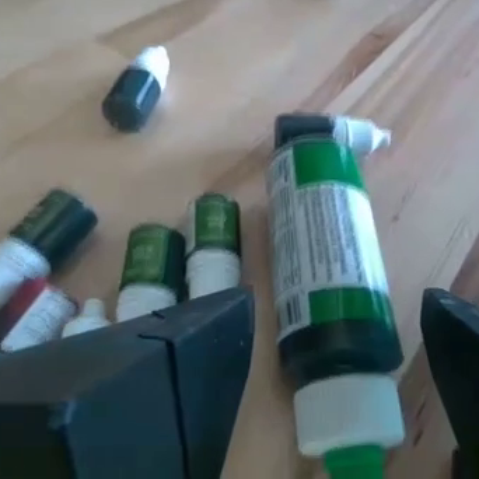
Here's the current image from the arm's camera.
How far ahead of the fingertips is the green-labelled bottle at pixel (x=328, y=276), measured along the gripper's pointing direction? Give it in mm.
16 mm

